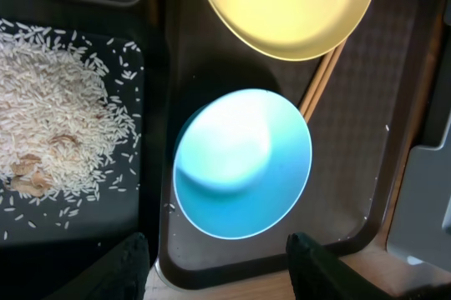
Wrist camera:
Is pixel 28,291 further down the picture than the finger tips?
Yes.

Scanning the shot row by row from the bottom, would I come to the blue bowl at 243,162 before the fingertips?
No.

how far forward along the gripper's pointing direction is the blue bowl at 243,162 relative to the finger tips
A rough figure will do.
Something like 0.15 m.

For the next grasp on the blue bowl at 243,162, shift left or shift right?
Right!

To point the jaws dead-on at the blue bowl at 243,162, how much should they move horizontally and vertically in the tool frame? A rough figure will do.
Shift 0.03 m right and 0.05 m down.

